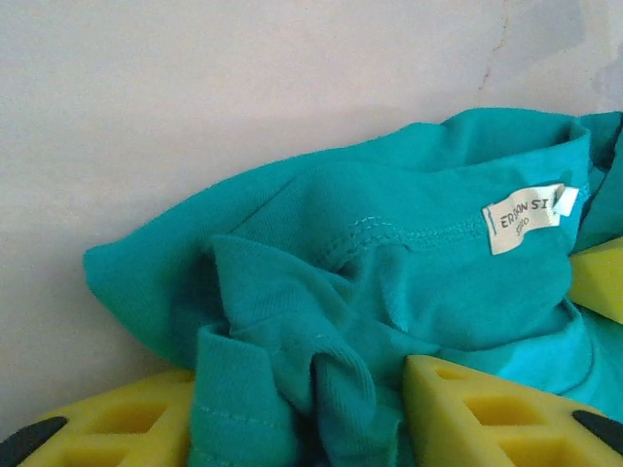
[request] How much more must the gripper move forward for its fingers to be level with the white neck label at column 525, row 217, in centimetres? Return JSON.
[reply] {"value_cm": 4.4}
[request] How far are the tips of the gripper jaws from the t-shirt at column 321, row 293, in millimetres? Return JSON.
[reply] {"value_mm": 29}
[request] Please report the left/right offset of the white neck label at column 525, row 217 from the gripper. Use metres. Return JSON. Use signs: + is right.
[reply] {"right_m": 0.067}
